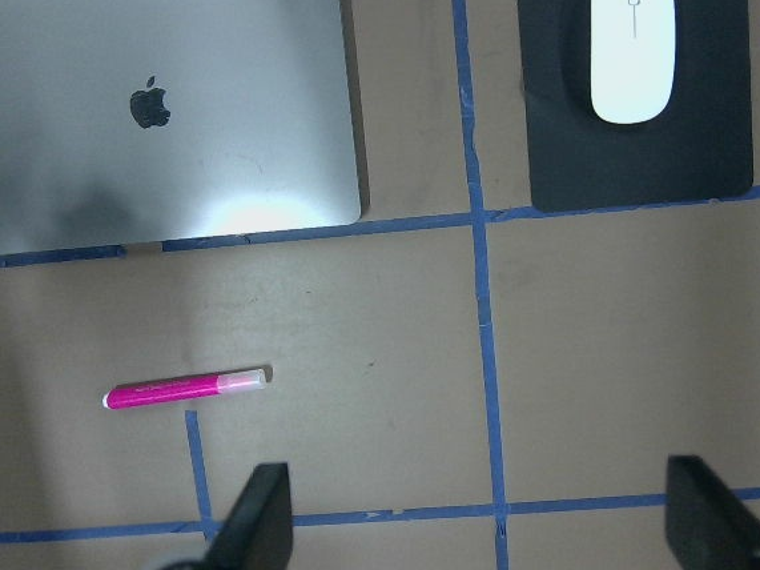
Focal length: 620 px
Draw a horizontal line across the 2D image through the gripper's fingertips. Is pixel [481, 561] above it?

No.

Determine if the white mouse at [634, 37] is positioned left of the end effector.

No

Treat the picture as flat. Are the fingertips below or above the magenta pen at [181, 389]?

The fingertips appear below the magenta pen at [181, 389] in the picture.

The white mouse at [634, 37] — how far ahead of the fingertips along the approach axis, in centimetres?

Roughly 29.2 cm ahead of the tips.

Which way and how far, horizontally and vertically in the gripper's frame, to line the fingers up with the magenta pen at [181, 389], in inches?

Go 8.4 in left and 3.6 in down.

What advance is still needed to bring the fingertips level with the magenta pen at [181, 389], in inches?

13.0 in from the fingertips.

